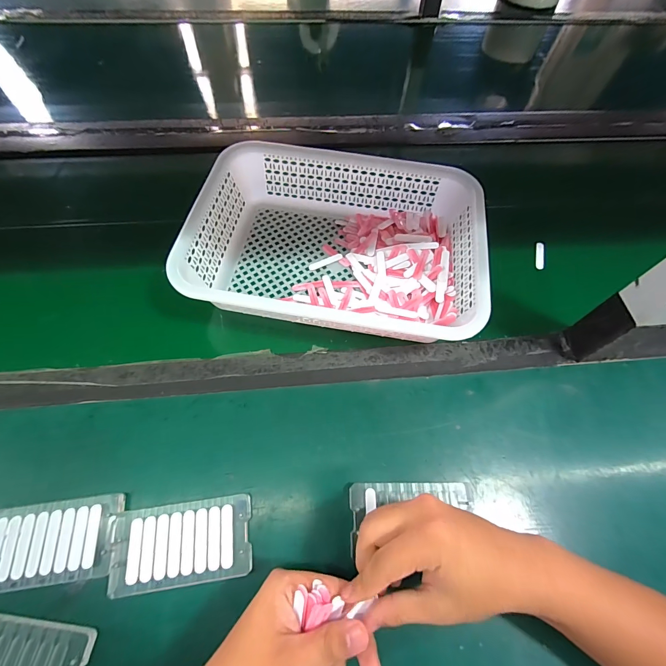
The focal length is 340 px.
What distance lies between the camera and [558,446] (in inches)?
14.83

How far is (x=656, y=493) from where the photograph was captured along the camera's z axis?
35.8 cm

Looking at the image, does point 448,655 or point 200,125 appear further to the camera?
point 200,125

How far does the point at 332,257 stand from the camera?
487mm

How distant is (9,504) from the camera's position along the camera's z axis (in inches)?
13.20

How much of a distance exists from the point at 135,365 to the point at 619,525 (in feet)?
1.812

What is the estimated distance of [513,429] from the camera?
38.2 cm

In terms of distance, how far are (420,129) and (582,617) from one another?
697mm

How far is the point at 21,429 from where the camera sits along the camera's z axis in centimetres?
36.2

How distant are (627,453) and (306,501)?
0.360 meters

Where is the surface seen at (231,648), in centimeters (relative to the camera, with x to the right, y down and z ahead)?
(-7.3, 22.6, 24.1)

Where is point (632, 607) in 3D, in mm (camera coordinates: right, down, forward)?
(218, 199, 245)

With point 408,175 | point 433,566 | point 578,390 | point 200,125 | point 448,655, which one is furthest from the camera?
point 200,125

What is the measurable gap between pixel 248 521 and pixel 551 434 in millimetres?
342

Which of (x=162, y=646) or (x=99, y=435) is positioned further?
(x=99, y=435)

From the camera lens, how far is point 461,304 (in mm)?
404

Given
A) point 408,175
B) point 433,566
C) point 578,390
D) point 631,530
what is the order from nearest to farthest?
point 433,566 → point 631,530 → point 578,390 → point 408,175

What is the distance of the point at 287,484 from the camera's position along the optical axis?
0.348 m

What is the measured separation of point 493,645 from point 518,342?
0.310 m

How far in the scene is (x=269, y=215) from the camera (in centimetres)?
52.4

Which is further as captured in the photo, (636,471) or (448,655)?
(636,471)

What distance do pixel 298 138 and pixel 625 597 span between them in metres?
0.717

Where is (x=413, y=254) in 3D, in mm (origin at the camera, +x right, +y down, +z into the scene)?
(110, -107, 459)
